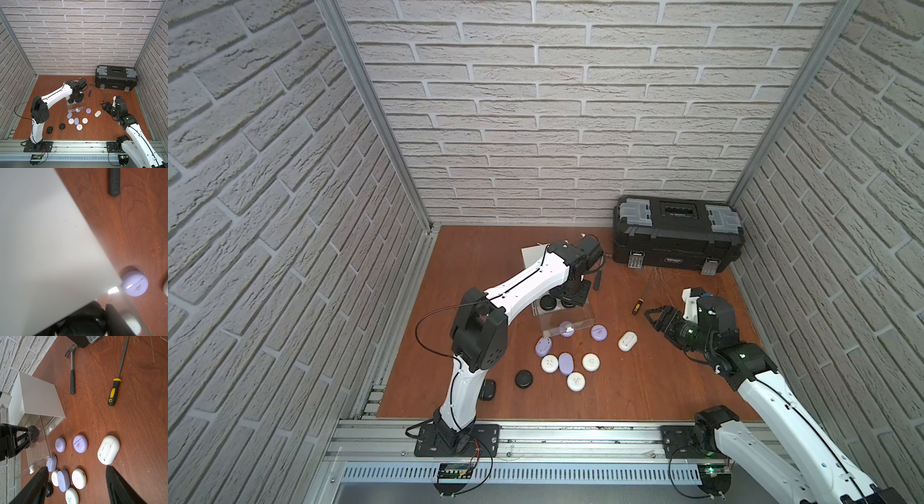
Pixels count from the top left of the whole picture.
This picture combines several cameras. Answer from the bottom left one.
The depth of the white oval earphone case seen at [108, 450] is 21.0 cm.
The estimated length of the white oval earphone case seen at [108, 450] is 6.5 cm.
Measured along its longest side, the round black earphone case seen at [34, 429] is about 4.8 cm.
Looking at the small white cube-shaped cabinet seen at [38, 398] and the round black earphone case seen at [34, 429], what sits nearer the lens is the round black earphone case.
